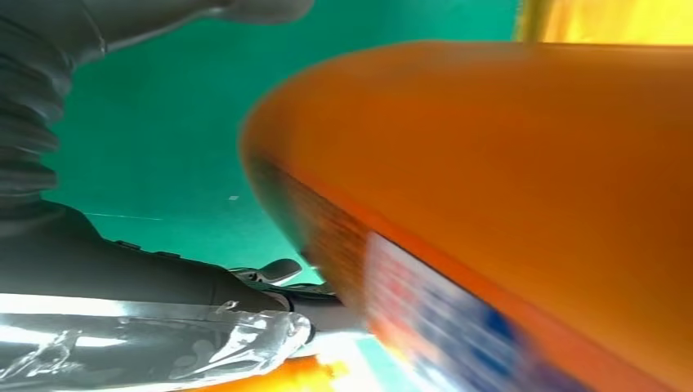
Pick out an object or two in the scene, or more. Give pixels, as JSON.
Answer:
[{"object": "bottle", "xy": [507, 163]}]

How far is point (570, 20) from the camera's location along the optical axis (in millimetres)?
135
